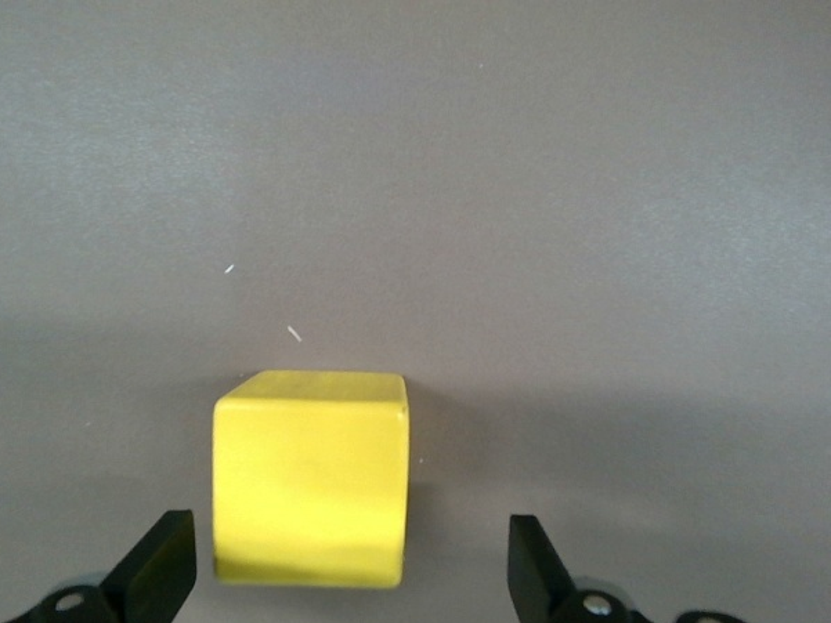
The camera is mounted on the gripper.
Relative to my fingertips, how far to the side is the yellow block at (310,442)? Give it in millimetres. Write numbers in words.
ten millimetres to the left
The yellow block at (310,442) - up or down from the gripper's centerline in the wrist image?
up
